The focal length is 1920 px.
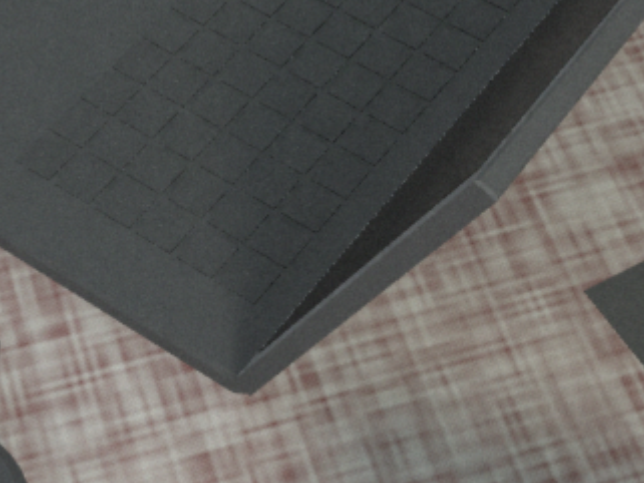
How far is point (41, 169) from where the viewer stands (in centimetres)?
71.4

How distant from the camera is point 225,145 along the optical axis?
722mm

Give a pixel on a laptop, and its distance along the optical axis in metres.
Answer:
(301,19), 0.759 metres

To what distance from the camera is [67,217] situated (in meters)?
0.703

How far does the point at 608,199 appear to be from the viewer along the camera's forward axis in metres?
0.724

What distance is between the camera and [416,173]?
68.3cm
